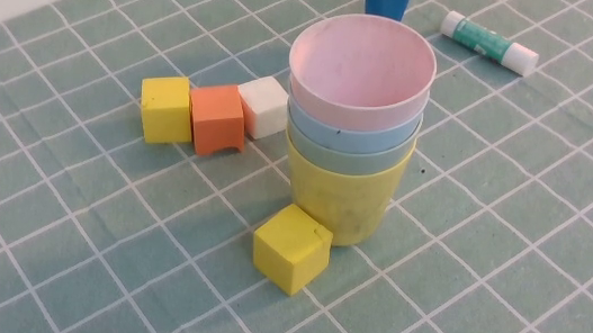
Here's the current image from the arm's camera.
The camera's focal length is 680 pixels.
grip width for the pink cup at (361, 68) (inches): 3.0
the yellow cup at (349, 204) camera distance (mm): 415
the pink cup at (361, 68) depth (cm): 40.6
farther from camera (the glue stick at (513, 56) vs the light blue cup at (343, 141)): glue stick
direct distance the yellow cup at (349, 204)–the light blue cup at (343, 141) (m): 0.055
